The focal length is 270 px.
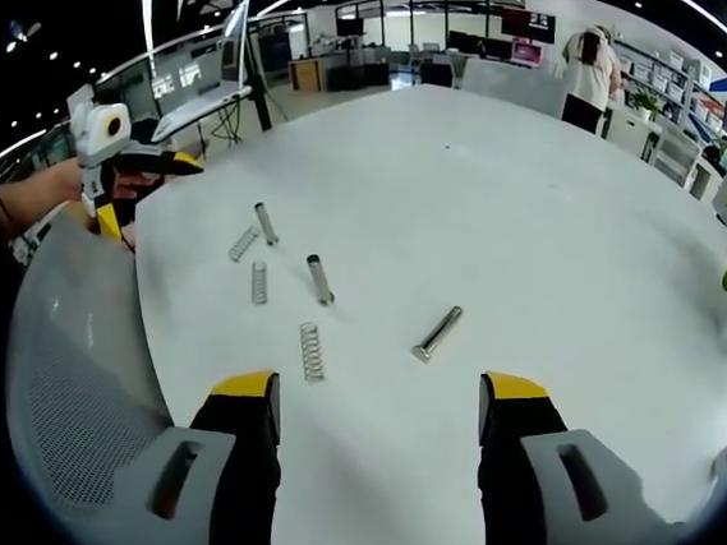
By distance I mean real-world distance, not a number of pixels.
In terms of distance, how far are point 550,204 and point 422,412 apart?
34.7cm

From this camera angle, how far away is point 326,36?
3.679m

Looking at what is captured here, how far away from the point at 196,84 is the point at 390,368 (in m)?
5.338

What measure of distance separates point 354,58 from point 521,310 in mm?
5349

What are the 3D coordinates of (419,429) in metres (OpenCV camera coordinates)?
(0.040, 0.116, 0.173)

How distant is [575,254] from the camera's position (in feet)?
0.857

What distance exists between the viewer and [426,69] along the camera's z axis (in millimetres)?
3527

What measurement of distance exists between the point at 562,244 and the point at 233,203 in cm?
49.4

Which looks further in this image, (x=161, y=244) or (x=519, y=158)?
(x=519, y=158)

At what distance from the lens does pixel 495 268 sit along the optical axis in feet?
0.864

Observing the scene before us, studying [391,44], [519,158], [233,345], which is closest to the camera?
[233,345]

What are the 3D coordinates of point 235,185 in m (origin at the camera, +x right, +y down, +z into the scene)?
(-0.240, -0.160, 0.449)

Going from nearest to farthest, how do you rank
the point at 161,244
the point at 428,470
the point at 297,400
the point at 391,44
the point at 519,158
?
the point at 428,470, the point at 297,400, the point at 161,244, the point at 519,158, the point at 391,44

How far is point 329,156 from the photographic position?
0.479 metres

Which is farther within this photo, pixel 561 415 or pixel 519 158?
pixel 519 158

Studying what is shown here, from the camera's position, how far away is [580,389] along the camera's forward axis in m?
0.163

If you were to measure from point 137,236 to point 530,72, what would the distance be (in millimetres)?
1319

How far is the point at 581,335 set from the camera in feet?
0.641

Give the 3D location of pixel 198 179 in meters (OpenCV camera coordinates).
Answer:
(-0.375, -0.206, 0.506)

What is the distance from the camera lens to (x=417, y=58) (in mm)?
3827

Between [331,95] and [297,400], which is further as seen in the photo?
[331,95]

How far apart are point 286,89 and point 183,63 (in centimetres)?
217.6

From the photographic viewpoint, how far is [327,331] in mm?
238
